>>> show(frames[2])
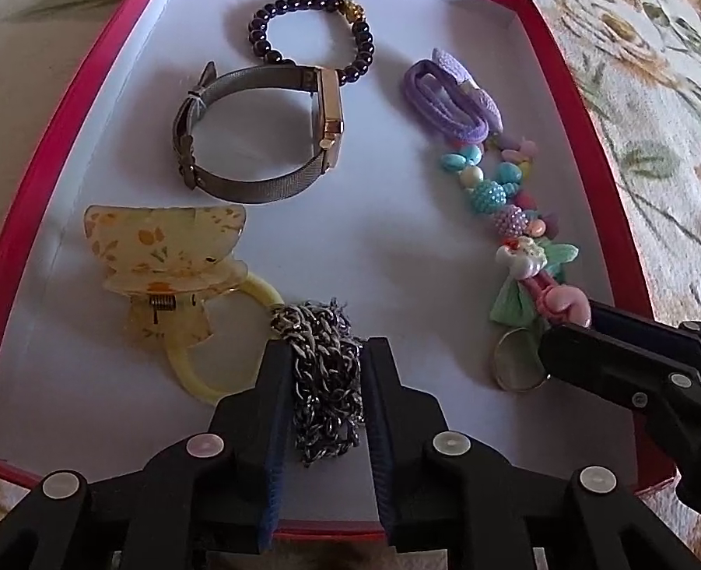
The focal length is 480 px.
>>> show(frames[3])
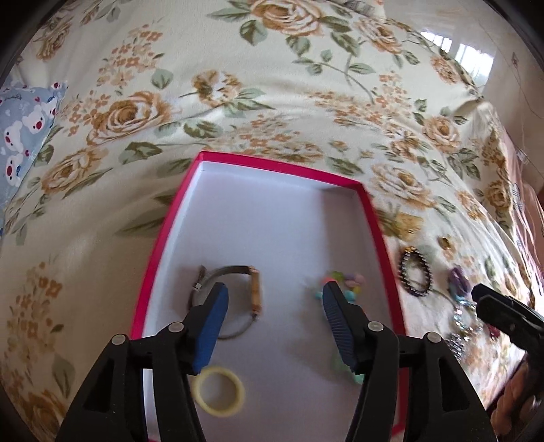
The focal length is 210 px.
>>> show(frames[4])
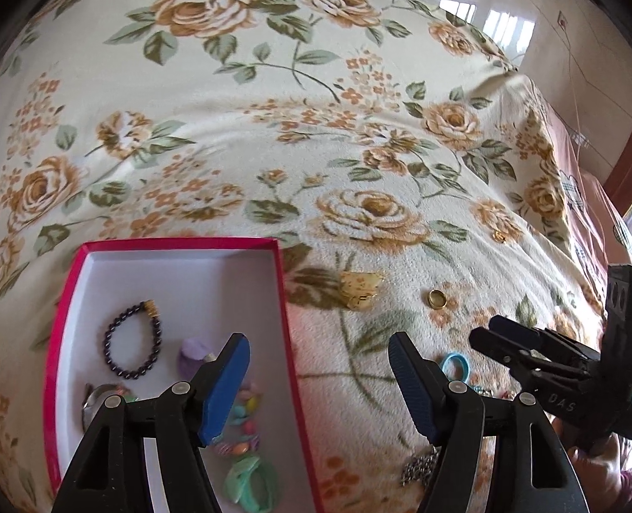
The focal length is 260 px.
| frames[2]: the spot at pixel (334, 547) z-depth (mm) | 126 |
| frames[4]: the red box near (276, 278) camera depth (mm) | 231 |
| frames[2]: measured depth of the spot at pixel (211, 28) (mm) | 183 |
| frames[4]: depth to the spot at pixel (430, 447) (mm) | 153 |
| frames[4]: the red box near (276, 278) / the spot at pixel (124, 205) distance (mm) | 245 |
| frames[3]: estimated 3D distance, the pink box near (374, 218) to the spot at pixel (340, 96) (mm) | 359 |
